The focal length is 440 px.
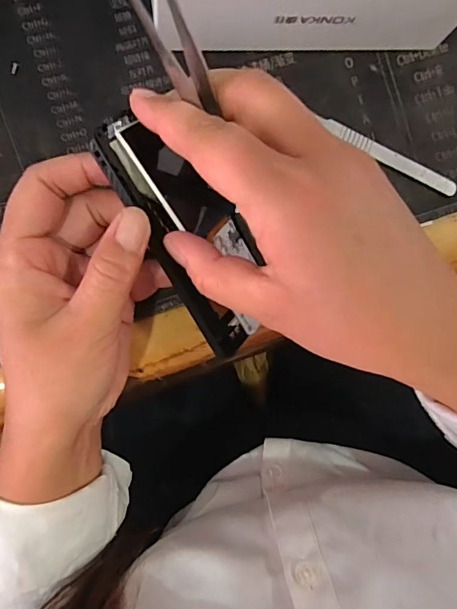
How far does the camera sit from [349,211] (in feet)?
0.50

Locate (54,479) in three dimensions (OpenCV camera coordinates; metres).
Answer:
(-0.091, 0.093, 0.219)

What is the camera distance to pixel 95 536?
259 millimetres

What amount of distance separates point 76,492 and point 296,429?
38.0 centimetres

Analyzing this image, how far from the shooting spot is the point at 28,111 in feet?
0.83

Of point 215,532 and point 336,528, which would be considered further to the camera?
point 215,532

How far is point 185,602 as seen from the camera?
216 millimetres

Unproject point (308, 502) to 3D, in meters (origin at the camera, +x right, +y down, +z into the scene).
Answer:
(0.046, 0.117, 0.245)

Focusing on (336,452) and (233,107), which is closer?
(233,107)

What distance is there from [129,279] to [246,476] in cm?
20.3

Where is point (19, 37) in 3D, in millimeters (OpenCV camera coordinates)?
(-116, -144, 254)

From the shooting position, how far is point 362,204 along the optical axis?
0.16 metres

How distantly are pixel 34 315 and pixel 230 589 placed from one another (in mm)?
171

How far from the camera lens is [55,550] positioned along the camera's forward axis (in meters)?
0.24

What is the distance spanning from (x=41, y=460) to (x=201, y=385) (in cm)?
30.3

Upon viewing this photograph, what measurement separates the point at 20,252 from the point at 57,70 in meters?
0.13

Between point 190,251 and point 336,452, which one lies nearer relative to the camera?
point 190,251

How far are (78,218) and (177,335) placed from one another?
0.291ft

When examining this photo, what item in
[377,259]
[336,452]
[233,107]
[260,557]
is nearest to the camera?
[377,259]

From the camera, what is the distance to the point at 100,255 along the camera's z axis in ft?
0.61

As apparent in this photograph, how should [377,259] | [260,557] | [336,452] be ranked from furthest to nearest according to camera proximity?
[336,452]
[260,557]
[377,259]

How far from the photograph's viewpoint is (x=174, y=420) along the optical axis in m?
0.48

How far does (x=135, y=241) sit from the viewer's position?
19.4 cm
